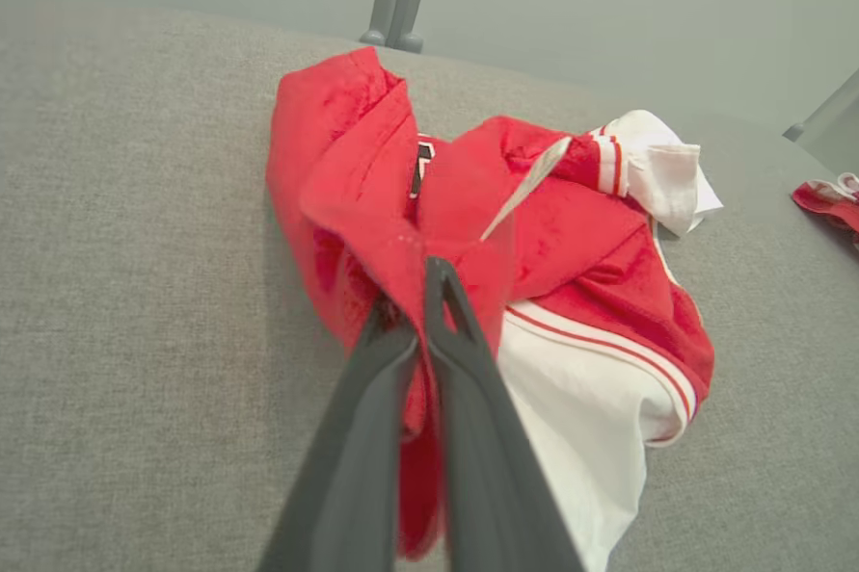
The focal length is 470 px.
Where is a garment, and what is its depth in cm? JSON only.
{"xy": [562, 241], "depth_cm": 26.0}
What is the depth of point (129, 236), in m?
0.215
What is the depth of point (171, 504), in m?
0.161
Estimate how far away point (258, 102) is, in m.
0.302
